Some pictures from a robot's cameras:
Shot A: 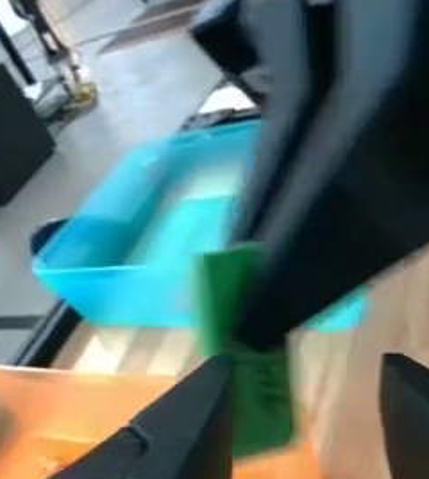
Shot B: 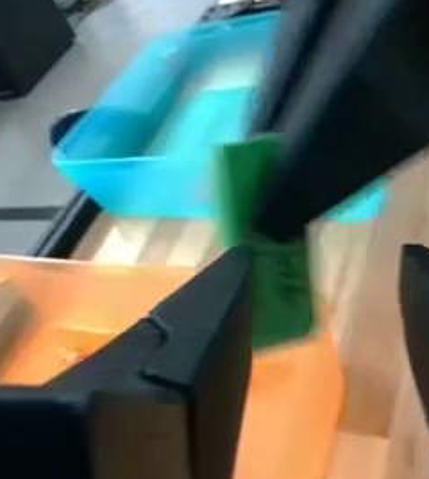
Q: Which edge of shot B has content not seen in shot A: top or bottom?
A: bottom
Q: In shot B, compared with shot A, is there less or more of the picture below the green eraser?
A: more
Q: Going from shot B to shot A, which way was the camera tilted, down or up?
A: up
